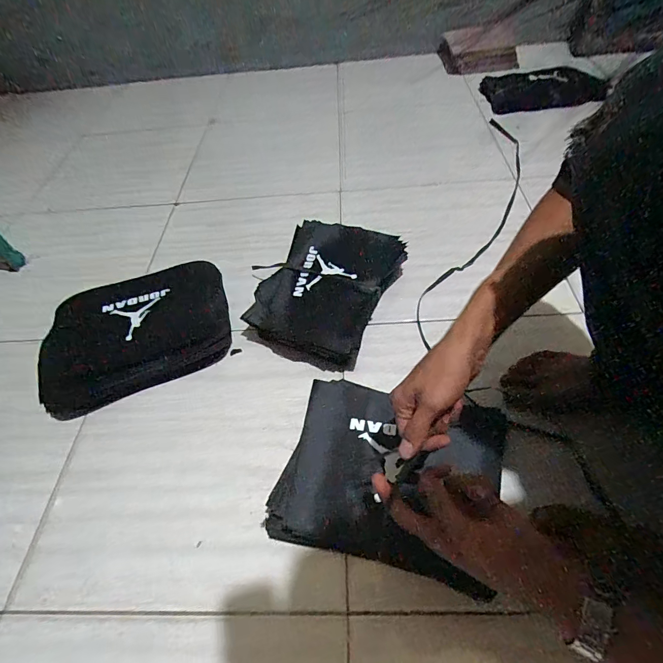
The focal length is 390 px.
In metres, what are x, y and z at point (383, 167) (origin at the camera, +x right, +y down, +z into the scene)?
(0.145, -0.458, 1.083)

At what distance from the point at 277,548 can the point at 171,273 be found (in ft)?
1.62

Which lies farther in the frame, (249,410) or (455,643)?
(249,410)

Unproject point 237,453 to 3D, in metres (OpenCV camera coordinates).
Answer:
(-0.133, 0.172, 0.548)

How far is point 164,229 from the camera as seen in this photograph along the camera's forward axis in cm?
83.1

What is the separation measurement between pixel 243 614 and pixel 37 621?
0.765ft

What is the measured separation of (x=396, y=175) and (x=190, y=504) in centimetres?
98.9

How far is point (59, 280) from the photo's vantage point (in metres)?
0.80

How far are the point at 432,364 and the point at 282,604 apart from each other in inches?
12.34

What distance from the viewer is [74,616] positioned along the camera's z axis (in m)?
0.44

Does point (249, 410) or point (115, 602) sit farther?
point (249, 410)

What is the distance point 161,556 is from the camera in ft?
1.55

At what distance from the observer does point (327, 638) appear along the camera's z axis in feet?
1.34

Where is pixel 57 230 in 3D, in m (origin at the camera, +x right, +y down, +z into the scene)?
(-0.605, -0.223, 0.854)

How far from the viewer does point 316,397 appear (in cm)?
54.4

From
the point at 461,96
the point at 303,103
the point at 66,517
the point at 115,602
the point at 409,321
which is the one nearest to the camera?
the point at 115,602

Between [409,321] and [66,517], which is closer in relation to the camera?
[66,517]

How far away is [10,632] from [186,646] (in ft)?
0.66

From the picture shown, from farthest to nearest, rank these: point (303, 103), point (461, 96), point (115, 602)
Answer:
point (461, 96), point (303, 103), point (115, 602)

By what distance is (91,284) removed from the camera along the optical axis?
823 millimetres

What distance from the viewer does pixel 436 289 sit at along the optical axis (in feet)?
2.24

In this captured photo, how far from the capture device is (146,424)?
580 millimetres

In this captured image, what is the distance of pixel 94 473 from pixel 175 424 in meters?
0.12
